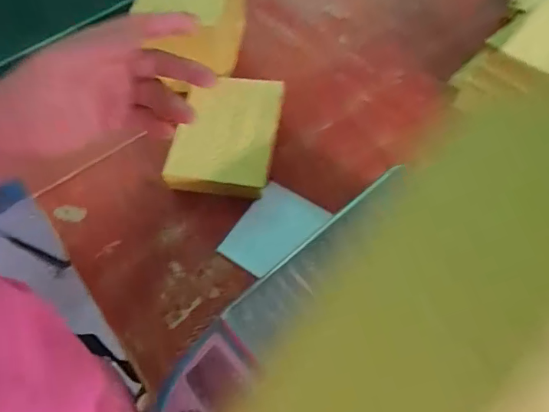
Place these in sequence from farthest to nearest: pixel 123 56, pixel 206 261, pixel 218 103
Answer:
1. pixel 218 103
2. pixel 206 261
3. pixel 123 56

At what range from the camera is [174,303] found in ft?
1.553

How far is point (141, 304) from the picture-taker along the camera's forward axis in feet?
1.557

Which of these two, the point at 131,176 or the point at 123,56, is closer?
the point at 123,56

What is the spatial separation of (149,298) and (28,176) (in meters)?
0.230

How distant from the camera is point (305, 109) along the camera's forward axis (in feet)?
2.122

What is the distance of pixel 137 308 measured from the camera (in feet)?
1.557

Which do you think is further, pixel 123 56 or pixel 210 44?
pixel 210 44

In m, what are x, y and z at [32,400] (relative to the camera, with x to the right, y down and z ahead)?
(-0.132, 0.105, 0.240)

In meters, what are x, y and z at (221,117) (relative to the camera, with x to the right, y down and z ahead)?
(-0.069, -0.112, 0.553)

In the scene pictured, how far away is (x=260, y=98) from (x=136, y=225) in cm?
22.0

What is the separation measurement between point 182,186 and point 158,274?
107 mm

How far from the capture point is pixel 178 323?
468 millimetres

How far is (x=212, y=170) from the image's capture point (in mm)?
513

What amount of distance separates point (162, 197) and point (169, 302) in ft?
0.418

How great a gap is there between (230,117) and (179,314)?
9.53 inches

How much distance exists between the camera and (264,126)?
0.548 m

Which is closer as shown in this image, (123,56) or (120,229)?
(123,56)

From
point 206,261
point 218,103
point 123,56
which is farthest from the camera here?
point 218,103

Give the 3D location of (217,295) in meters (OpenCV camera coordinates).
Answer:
(-0.063, 0.095, 0.478)

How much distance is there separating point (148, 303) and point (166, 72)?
25.5 cm

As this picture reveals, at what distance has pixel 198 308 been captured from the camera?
47.2cm

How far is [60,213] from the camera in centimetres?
52.3
